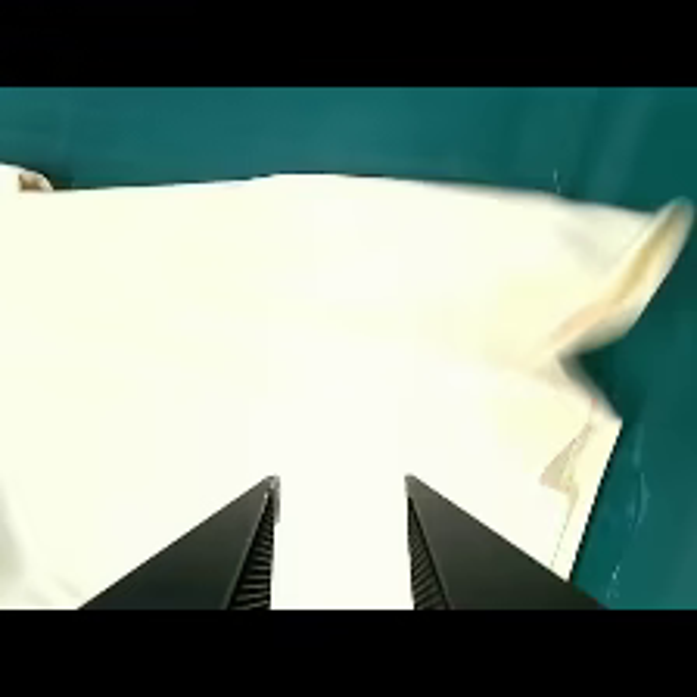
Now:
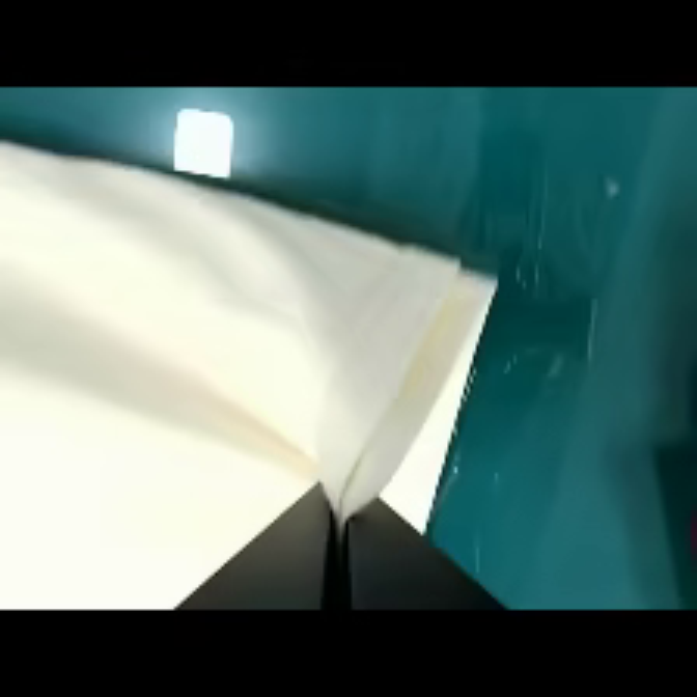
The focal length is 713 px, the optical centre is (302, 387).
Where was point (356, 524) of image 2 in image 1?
on the gripper
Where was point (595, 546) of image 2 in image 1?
out of view
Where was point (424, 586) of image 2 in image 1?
on the gripper
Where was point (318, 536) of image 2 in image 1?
on the gripper
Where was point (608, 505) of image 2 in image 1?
out of view
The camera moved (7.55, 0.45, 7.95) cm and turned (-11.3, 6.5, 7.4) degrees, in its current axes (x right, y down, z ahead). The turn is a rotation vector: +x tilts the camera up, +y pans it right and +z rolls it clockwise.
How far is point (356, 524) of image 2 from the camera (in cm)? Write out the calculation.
Match in image 1: it moves with the camera, so can't triangulate
Depth ≈ 13.6 cm
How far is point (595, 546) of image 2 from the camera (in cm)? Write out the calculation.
Match in image 1: out of view, so can't triangulate
Depth ≈ 29.3 cm
